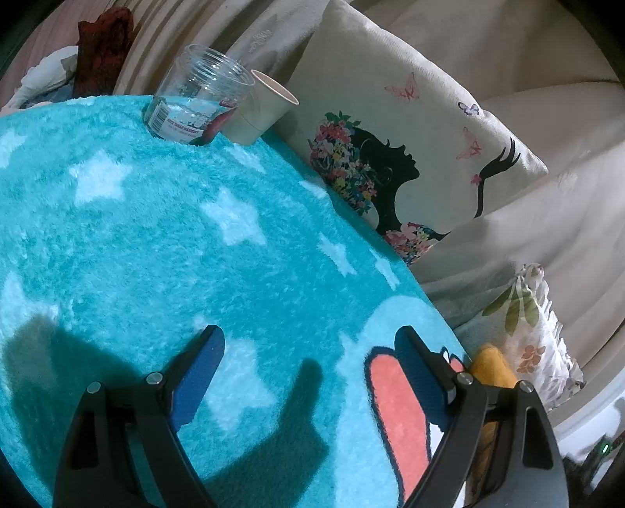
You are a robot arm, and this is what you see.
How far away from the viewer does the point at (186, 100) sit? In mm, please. 149
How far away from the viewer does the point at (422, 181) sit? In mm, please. 260
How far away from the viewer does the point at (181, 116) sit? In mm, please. 157
